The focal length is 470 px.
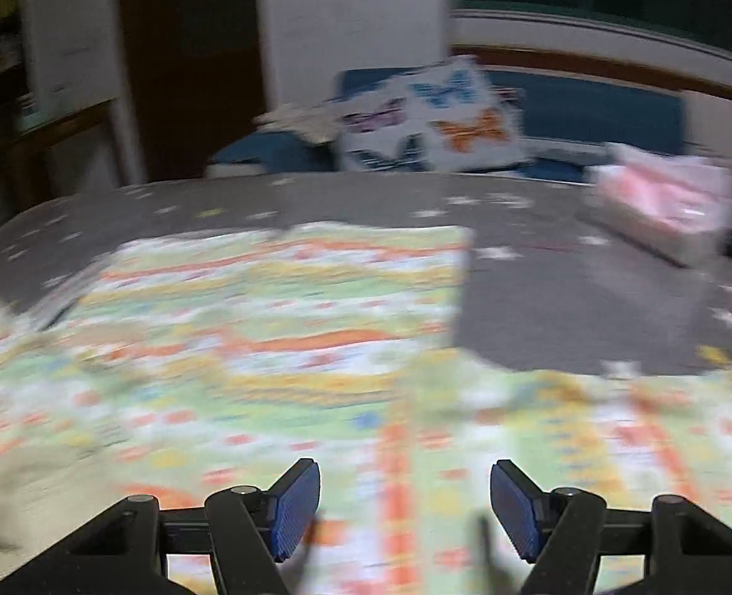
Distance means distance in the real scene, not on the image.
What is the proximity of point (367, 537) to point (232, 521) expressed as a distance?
0.342ft

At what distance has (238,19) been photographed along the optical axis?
6.562 feet

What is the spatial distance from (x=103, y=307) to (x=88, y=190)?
2794 mm

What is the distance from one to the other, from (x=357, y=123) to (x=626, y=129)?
103.4 centimetres

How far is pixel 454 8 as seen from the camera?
6.864ft

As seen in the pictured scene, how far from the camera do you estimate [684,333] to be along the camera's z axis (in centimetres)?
26.3

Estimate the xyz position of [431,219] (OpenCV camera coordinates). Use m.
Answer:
(0.062, -0.076, 0.442)

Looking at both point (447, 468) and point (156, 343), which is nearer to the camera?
point (447, 468)

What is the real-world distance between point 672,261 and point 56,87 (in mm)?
3129

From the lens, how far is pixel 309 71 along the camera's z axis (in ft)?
6.32

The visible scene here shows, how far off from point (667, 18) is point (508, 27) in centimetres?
96.5

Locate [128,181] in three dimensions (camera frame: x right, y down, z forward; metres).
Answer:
(-1.408, -0.720, 2.469)

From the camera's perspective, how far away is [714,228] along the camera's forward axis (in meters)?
0.34

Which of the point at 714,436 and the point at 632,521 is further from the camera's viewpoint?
the point at 714,436

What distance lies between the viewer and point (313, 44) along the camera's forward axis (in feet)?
6.10

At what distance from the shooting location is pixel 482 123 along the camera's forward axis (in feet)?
4.82

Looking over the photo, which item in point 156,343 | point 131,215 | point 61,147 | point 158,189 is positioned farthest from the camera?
point 61,147

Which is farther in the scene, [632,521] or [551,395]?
[551,395]

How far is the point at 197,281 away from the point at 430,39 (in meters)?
1.79

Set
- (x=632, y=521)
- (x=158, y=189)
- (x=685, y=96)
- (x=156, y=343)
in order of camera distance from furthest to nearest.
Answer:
(x=685, y=96) → (x=158, y=189) → (x=156, y=343) → (x=632, y=521)

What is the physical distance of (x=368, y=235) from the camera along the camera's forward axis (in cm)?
40.2

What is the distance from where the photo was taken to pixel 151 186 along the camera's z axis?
676 millimetres

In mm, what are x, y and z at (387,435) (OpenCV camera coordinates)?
(9, 62, 204)
